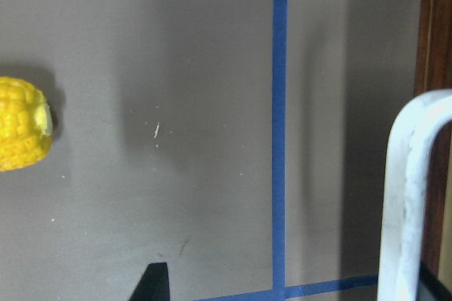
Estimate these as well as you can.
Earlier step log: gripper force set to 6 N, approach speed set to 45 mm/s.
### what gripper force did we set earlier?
The gripper force was set to 6 N.

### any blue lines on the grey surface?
Yes, blue lines are visible.

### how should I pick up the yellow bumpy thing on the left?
Move left until it's fully in view, then close gently around its middle so it doesn't roll away.

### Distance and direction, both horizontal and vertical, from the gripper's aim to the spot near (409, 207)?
4.7cm to the right / 3.2cm up

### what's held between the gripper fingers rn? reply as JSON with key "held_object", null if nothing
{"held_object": null}

